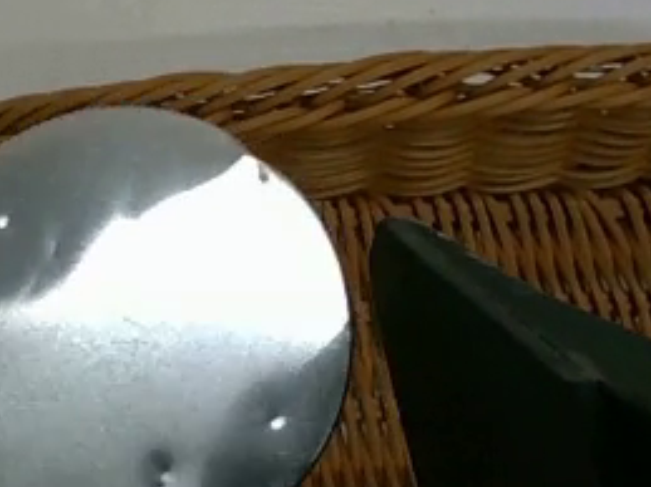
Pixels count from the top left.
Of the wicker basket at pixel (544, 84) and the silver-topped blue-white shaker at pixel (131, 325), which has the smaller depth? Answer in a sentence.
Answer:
Looking at the wicker basket at pixel (544, 84) and the silver-topped blue-white shaker at pixel (131, 325), what sits nearer the lens is the silver-topped blue-white shaker.
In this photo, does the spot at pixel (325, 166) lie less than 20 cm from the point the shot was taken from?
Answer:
Nope
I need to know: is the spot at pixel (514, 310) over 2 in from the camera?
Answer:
Yep
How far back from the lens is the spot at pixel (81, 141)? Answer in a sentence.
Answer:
Along the camera's viewing axis, the spot at pixel (81, 141) is 12.6 cm out.
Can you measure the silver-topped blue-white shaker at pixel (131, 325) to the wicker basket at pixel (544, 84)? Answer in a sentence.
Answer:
The direct distance between the silver-topped blue-white shaker at pixel (131, 325) and the wicker basket at pixel (544, 84) works out to 16.7 cm.
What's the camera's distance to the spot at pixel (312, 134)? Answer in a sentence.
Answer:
The distance between the lens and the spot at pixel (312, 134) is 25.1 cm.
